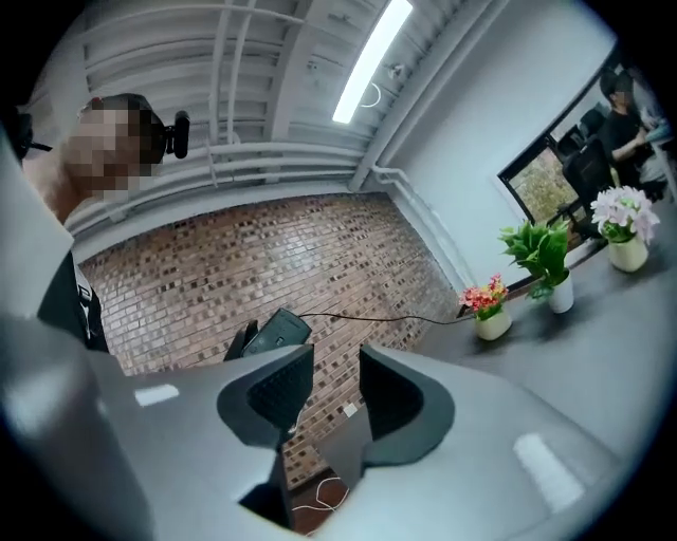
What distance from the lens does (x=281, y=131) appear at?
1.189 m

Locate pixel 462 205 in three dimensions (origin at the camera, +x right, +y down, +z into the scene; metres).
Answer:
(1.593, -0.807, 1.677)

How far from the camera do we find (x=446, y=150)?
152.5cm

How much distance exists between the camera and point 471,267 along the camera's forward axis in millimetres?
1851

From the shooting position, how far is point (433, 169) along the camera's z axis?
1772 millimetres

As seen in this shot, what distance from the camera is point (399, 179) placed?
6.797 feet

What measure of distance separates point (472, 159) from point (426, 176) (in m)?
0.650

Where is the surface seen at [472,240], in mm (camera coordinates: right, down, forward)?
(1759, -367, 1735)

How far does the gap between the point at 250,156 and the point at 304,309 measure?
58.98 inches

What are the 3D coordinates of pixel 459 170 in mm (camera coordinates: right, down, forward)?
(1506, -1219, 1529)

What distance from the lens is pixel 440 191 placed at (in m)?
1.829

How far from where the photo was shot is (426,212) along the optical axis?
2.046 metres

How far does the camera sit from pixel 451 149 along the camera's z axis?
1.481 meters

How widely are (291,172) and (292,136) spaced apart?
385mm

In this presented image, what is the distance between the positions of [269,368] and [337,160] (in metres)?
2.140

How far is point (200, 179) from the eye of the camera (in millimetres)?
1105
